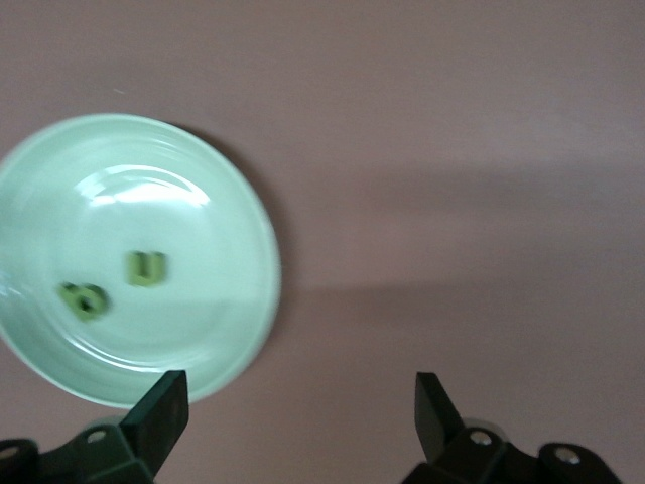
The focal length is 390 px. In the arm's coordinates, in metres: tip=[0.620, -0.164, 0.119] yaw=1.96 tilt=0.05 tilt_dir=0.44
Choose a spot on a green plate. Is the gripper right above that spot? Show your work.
Green plate: pixel (202, 170)
Going straight down, the gripper lands at: (311, 307)
Gap right in the image ≈ -0.067 m
Gap up in the image ≈ 0.099 m
Image right, in the arm's axes = (cos(yaw), sin(yaw)) = (cos(1.96), sin(1.96)) = (-0.379, 0.925)
Image up, in the arm's axes = (-sin(yaw), cos(yaw)) = (-0.925, -0.379)
Move = gap right * image right + gap up * image up = -0.067 * (-0.379, 0.925) + 0.099 * (-0.925, -0.379) = (-0.066, -0.099) m
Target = tip + move = (0.620, -0.164) + (-0.066, -0.099) = (0.554, -0.263) m
Length of the move = sqrt((-0.066)^2 + (-0.099)^2) = 0.119 m
Lined up (within 0.02 m)? 0.119 >= 0.02, so no
